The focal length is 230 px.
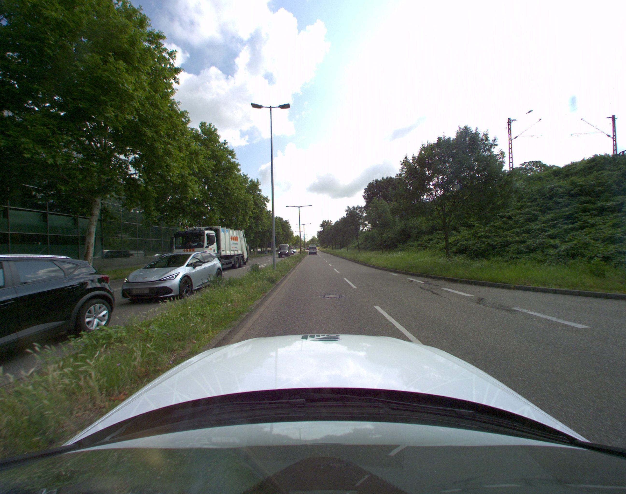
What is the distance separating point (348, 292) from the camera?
327 inches

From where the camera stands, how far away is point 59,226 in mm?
27221

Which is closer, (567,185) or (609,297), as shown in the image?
(609,297)

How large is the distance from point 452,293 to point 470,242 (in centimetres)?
1139

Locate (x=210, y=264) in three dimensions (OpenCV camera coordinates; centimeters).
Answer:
(-439, 75, 963)

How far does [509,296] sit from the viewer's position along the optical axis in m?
7.11

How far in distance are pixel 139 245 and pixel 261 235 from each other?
138 feet

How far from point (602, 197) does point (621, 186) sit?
3.15 ft

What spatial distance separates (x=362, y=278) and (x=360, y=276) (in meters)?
0.98

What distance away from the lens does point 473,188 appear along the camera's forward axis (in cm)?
1362

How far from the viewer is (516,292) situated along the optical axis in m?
7.75

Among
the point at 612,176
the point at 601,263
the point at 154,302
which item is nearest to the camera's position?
the point at 154,302

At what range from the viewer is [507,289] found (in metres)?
8.30

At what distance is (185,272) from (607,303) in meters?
12.4

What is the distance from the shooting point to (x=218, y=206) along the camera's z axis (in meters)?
27.6

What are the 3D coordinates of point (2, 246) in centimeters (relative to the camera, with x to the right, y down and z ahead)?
(-6034, 25, 4481)

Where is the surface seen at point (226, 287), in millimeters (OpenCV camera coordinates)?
(-2829, 1305, 7328)

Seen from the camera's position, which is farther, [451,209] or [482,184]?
[451,209]

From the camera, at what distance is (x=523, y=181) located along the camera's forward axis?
69.3 feet

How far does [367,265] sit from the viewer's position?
20.4 metres

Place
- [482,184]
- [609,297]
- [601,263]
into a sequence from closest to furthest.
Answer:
[609,297] < [601,263] < [482,184]

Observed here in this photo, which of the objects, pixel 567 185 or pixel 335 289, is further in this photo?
pixel 567 185

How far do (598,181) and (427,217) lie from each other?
10.5m
